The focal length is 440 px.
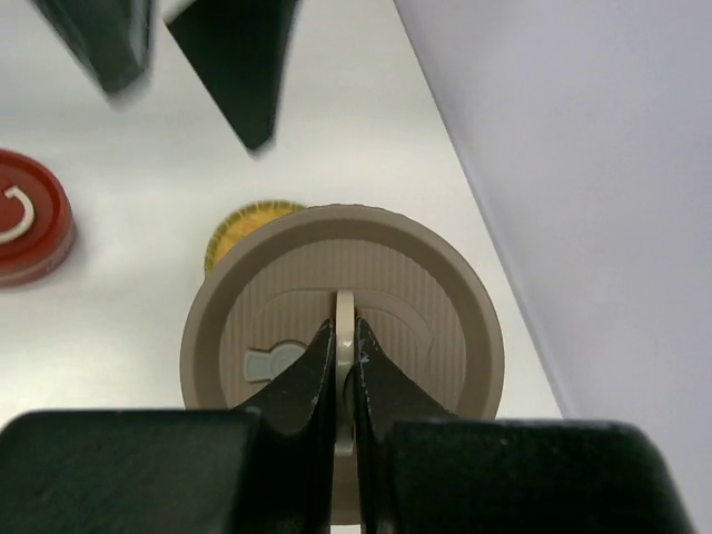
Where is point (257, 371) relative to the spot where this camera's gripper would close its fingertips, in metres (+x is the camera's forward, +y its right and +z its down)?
(0.004, -0.031, 0.015)

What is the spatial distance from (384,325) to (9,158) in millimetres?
412

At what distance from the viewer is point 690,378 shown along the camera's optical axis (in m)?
0.483

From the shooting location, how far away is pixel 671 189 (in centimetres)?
46.2

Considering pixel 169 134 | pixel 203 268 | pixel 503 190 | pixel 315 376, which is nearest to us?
pixel 315 376

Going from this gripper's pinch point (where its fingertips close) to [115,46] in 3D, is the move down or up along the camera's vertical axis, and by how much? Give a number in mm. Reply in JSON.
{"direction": "up", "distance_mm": 75}

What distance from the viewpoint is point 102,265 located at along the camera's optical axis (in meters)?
0.444

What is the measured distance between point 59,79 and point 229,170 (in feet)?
0.683

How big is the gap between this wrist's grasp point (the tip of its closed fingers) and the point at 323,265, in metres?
0.024

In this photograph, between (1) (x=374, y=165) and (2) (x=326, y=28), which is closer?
(1) (x=374, y=165)

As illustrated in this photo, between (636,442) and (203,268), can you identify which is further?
(203,268)

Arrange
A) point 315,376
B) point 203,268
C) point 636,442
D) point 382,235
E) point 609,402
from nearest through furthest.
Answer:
point 636,442 < point 315,376 < point 382,235 < point 203,268 < point 609,402

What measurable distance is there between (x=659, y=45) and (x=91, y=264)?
2.050 ft

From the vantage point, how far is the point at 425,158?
0.677 meters

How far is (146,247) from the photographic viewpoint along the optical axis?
467mm

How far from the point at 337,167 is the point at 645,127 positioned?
14.44 inches

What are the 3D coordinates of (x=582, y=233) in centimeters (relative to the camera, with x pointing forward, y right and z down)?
(56.1, 29.3, -4.9)

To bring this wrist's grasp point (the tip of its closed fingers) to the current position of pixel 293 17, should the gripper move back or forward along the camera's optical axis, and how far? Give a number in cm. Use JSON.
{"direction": "forward", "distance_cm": 4.8}

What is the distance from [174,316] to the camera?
45.6 cm

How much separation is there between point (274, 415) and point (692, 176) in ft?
1.734

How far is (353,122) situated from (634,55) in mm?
352

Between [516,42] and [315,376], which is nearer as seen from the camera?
[315,376]

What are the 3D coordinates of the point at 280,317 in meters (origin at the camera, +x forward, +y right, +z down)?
(0.153, -0.026, 0.016)

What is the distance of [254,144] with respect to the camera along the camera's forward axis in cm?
19.8

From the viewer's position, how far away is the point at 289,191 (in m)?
0.559

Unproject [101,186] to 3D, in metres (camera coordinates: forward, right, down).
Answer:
(0.468, -0.275, -0.091)

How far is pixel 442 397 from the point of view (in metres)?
0.153
